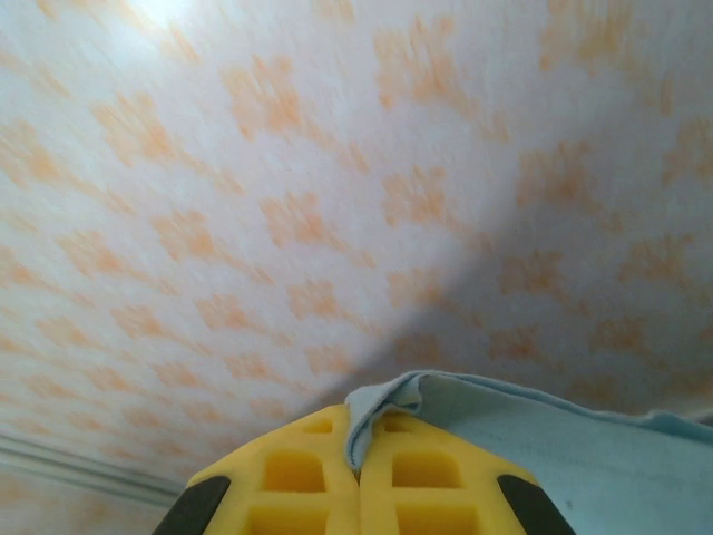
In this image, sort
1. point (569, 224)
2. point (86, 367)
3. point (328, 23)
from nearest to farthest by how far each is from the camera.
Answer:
point (328, 23)
point (569, 224)
point (86, 367)

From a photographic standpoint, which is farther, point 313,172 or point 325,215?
point 325,215

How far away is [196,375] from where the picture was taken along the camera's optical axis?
0.498 meters

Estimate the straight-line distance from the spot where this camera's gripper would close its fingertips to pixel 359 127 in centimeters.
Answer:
22.2

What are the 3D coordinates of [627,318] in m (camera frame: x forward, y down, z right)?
(0.386, 0.049, 0.238)

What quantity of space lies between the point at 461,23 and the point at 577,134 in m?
0.103

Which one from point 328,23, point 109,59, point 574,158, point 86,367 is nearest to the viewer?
point 328,23

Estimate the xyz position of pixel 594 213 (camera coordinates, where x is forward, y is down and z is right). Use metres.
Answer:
(0.313, -0.036, 0.169)

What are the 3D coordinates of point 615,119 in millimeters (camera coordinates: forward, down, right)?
(265, -88, 156)

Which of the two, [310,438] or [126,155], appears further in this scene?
[126,155]

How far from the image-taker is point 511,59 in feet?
0.803

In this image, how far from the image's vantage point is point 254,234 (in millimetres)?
346

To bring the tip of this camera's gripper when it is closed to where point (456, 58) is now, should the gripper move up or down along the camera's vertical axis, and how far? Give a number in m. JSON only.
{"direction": "up", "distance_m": 0.152}

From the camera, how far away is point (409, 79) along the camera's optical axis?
25.6 centimetres

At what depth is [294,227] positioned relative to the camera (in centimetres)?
33.9

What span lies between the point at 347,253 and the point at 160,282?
0.576 ft

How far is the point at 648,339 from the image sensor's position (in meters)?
0.403

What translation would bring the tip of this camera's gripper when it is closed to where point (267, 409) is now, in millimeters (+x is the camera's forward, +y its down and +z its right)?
(452, 148, -117)

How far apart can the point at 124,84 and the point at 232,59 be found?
0.241 ft

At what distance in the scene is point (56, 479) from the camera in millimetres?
683

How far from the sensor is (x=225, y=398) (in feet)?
1.746

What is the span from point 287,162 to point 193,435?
48.0 centimetres

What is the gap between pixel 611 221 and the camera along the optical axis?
0.316 metres

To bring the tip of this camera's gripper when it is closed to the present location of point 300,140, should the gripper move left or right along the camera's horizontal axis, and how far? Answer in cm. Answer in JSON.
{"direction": "left", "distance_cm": 4.1}

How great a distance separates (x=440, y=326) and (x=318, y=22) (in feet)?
0.902

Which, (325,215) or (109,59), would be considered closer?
(109,59)

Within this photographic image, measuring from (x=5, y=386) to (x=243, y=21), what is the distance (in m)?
0.571
